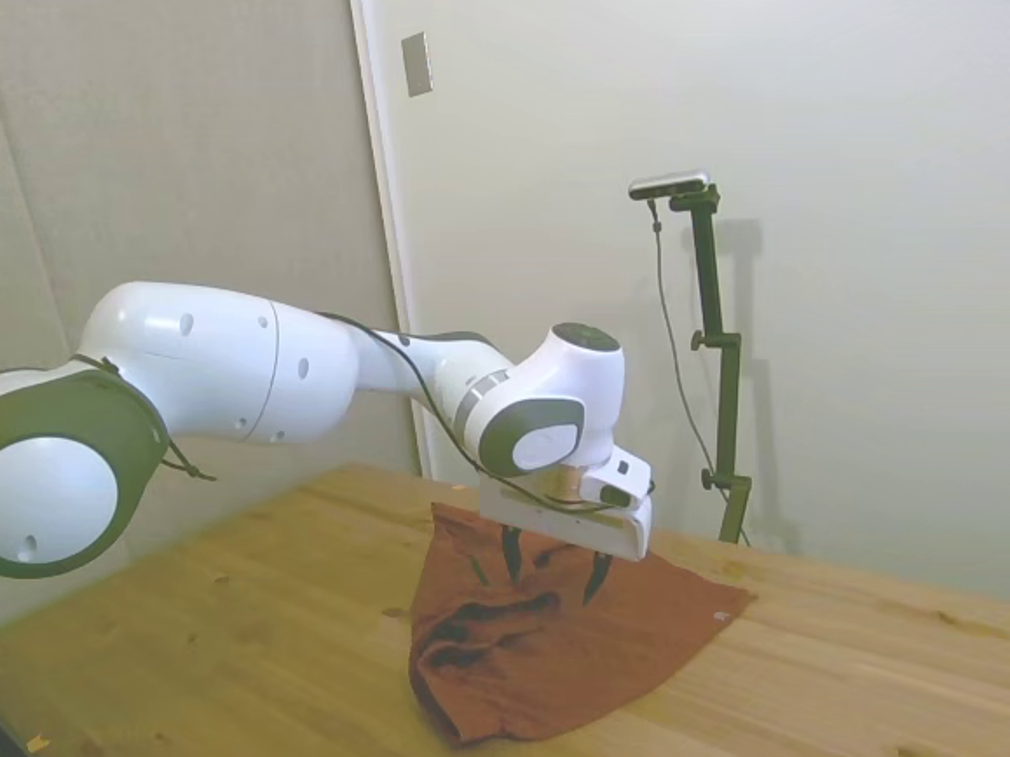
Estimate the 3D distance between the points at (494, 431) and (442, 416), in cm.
8.3
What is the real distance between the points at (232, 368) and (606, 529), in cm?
45.3
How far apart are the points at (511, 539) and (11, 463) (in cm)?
56.7
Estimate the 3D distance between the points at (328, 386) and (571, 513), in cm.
36.5
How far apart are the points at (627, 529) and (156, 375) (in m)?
0.501
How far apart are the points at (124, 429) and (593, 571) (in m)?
0.556
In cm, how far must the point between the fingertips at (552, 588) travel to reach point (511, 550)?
7.3
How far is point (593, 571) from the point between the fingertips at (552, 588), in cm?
7.5
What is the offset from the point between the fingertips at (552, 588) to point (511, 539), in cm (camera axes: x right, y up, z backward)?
-5.1, 6.5, 2.5
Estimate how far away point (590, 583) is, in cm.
79.7
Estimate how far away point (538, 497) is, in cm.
76.6
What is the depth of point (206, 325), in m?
0.455
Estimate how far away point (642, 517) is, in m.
0.712
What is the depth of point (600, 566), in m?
0.779
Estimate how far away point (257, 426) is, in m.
0.486
